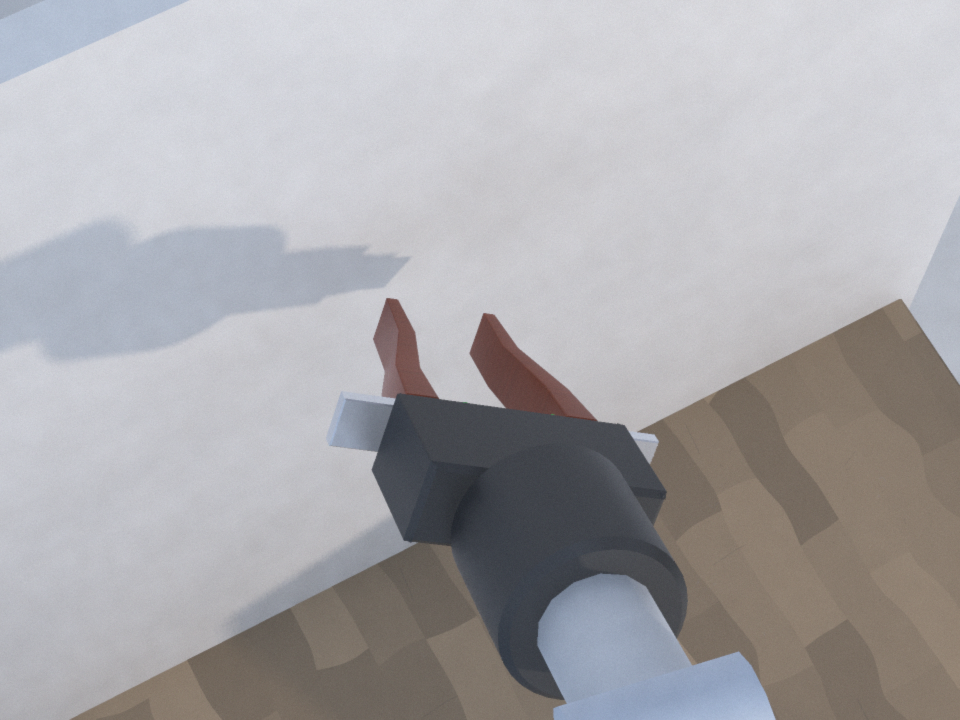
| the point at (686,664) distance from lens | 0.74 m |
| depth order the point at (673,542) vs the point at (410,329) - farther | the point at (673,542) |
| closest between the point at (94,202) and the point at (927,158) | the point at (94,202) |
| which farther the point at (641,560) or the point at (668,526) | the point at (668,526) |
